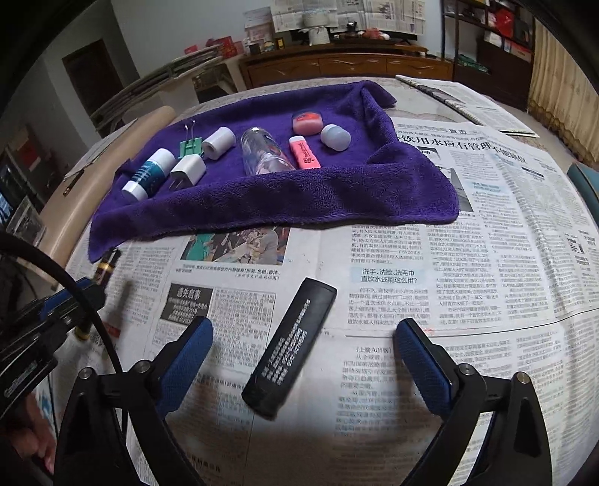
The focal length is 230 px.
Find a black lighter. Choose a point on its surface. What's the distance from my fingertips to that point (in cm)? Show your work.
Where the fingertips would meet: at (305, 319), depth: about 12.9 cm
Black lighter: at (290, 346), depth: about 11.0 cm
Ahead = object depth - fingertip depth = 11.0 - 12.9 = -1.9 cm
Right of the fingertips: about -0.8 cm
Down from the fingertips: about 0.9 cm
Distance = sqrt(ahead^2 + right^2 + down^2) = sqrt((-1.9)^2 + (-0.8)^2 + 0.9^2) = 2.2 cm
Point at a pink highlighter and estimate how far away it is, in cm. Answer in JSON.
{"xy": [304, 151], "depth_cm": 19.2}
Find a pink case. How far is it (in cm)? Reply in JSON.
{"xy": [308, 122], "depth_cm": 21.9}
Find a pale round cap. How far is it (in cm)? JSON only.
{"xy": [335, 137], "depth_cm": 19.2}
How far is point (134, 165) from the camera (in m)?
0.240
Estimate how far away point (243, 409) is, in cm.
10.4
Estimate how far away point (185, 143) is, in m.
0.250
